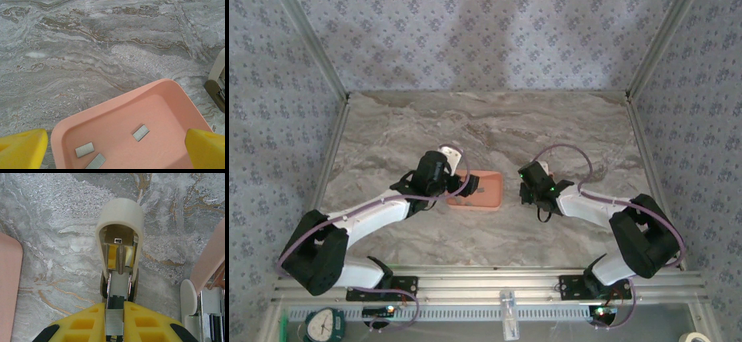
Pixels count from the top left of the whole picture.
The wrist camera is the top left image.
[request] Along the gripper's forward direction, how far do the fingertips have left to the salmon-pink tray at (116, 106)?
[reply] 0.100 m
